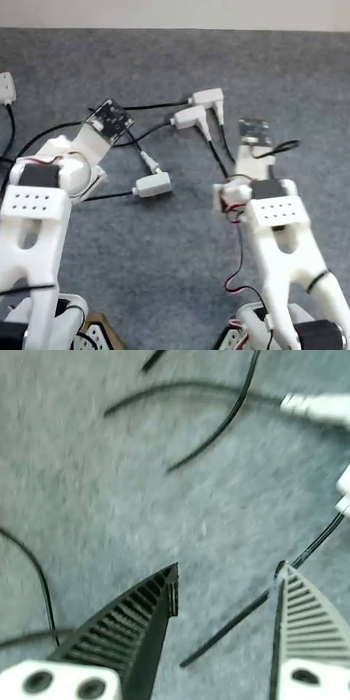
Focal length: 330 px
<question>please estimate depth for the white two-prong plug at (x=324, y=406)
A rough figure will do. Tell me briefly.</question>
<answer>It's roughly 7 inches from the lens.</answer>
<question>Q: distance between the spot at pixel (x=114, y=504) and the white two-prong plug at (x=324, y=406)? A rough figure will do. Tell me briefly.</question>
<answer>It comes to 6 inches.</answer>
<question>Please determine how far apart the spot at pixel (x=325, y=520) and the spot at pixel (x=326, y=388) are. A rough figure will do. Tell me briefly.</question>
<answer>I get 3 inches.</answer>
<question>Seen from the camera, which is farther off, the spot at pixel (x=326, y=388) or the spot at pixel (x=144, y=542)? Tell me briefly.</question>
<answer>It's the spot at pixel (x=144, y=542).</answer>
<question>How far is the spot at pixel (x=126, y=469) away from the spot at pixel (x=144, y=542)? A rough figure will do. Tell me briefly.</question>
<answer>About 2 inches apart.</answer>
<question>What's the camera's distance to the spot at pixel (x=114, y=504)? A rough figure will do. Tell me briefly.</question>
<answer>About 9 inches.</answer>
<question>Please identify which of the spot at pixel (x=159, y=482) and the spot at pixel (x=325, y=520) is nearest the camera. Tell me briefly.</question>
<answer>The spot at pixel (x=325, y=520) is closer to the camera.</answer>
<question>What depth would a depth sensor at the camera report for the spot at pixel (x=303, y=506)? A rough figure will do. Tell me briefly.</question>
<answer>Its depth is about 7 inches.</answer>
